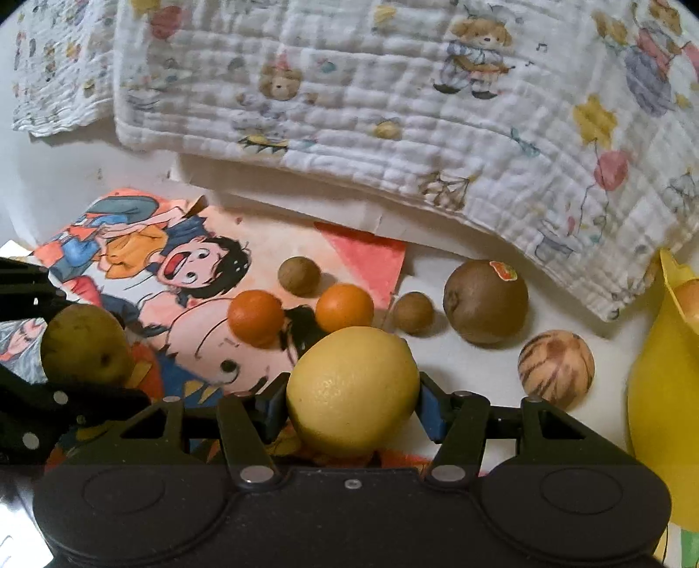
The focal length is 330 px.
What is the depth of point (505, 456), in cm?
14.3
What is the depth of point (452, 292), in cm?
20.2
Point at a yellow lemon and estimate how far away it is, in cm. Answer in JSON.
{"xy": [353, 389], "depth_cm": 11.2}
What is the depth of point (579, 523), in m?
0.03
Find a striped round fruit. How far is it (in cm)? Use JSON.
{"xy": [557, 363], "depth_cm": 15.8}
